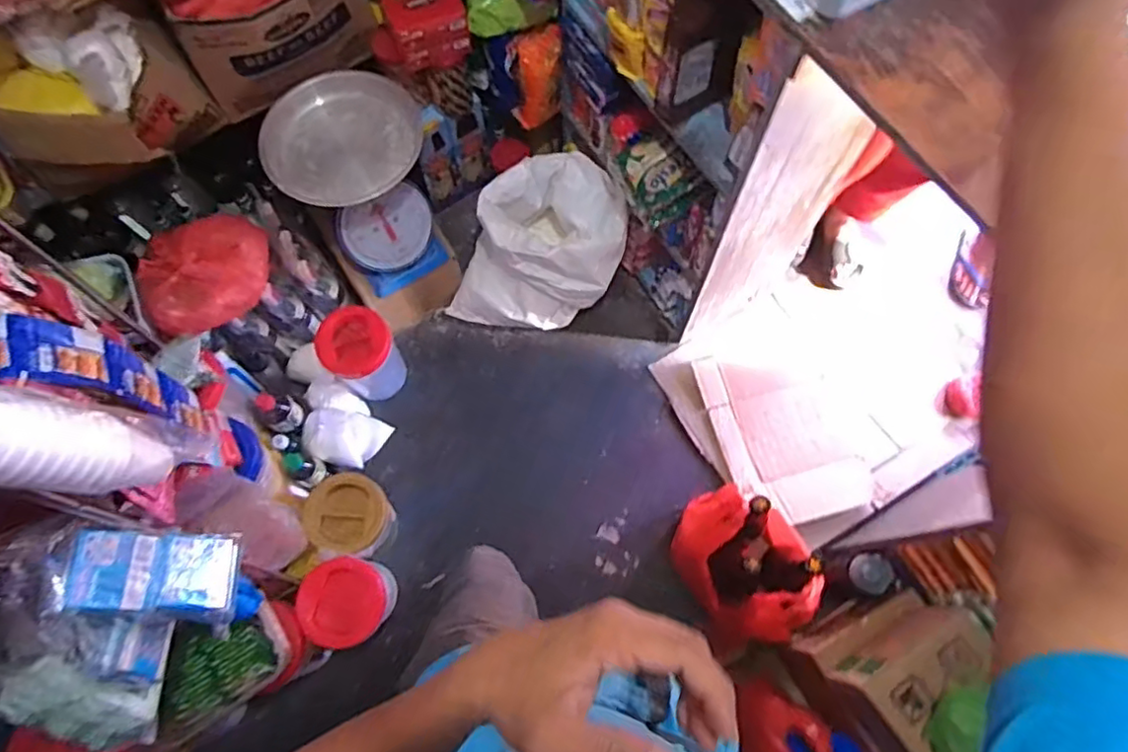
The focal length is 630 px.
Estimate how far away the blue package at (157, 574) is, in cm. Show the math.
Opposite edges: (51, 579), (235, 591)
Real size ≈ 23.9 cm
Apparent size = √((235 − 51)² + (591 − 579)²) = 184 px
Distance from the camera = focal length × real size / apparent size = 630 × 23.9 / 184 = 81.8 cm
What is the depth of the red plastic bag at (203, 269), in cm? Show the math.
Opposite edges: (135, 276), (269, 276)
Real size ≈ 27.9 cm
Apparent size = 269 − 135 = 134 px
Distance from the camera = focal length × real size / apparent size = 630 × 27.9 / 134 = 131.2 cm
